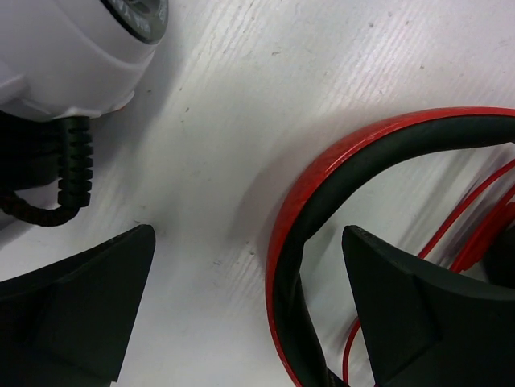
[request] Am I to the right of the headphones at [399, 139], meaning I should slide left?
[reply] No.
[request] How far off is the headphones at [399, 139] from whoever took this picture? Tell me briefly.
[reply] The z-distance from the camera to the headphones at [399, 139] is 12.0 cm.
